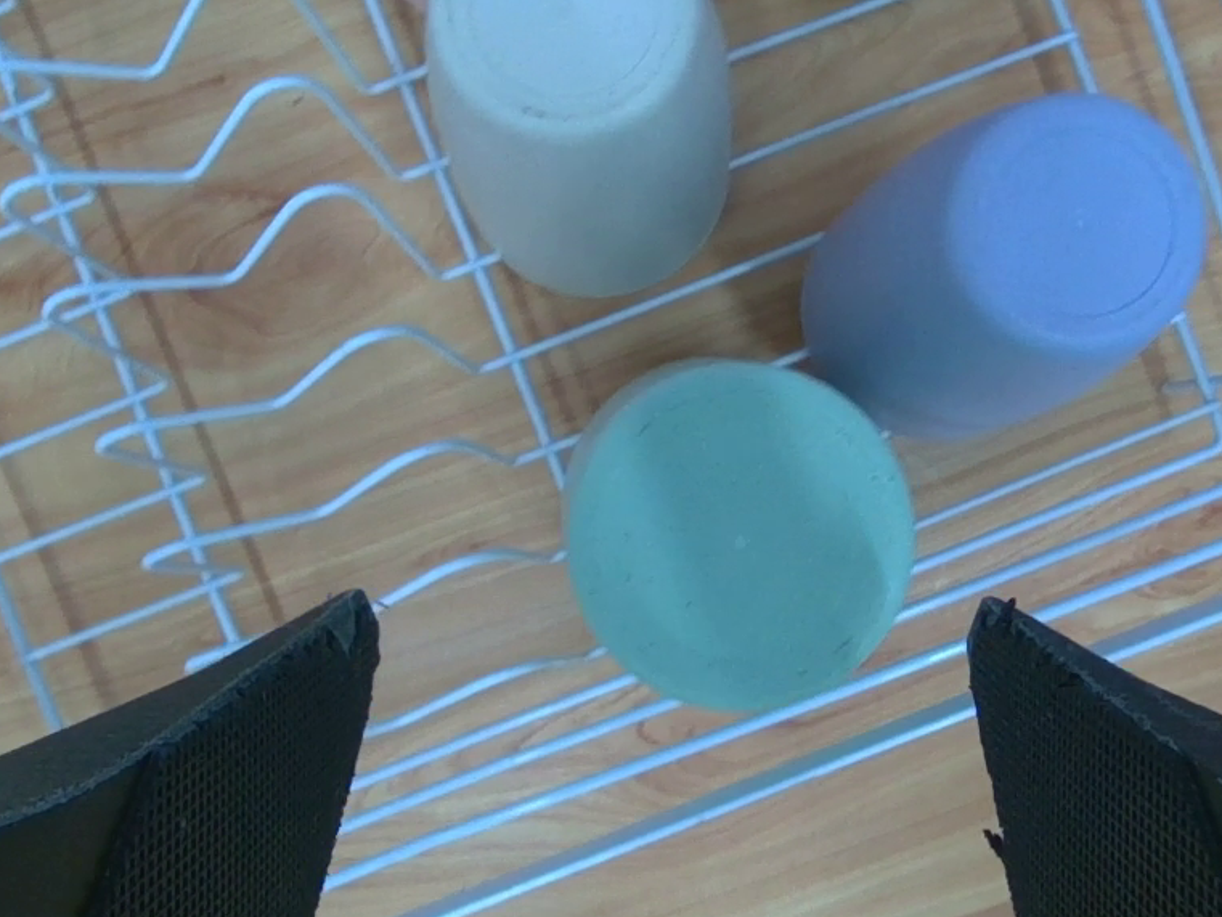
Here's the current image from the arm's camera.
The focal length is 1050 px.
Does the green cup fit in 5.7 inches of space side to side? Yes.
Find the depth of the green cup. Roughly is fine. Around 7 inches.
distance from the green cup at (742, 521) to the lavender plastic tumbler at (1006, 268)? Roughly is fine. Around 3 inches.
